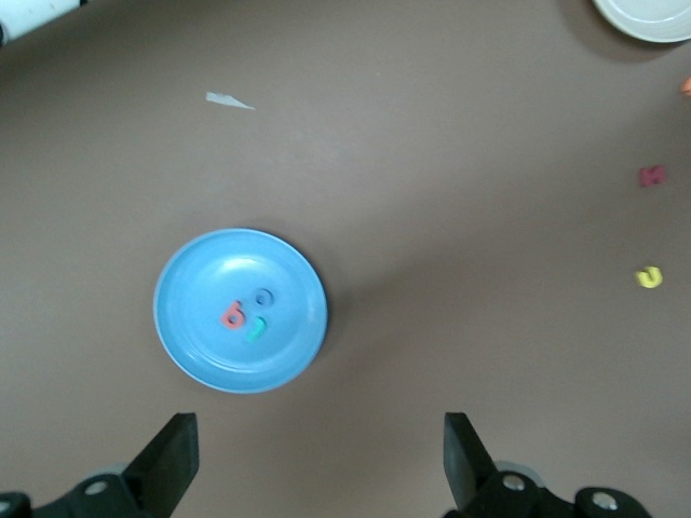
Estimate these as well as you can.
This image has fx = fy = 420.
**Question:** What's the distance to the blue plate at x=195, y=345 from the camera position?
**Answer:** Estimated at 0.501 m.

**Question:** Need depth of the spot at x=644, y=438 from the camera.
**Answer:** That's 0.564 m.

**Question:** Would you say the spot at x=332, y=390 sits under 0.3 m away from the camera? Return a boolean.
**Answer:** False

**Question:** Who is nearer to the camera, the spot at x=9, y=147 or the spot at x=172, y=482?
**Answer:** The spot at x=172, y=482 is nearer.

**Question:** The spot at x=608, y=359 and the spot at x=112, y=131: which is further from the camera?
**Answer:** The spot at x=608, y=359, by depth.

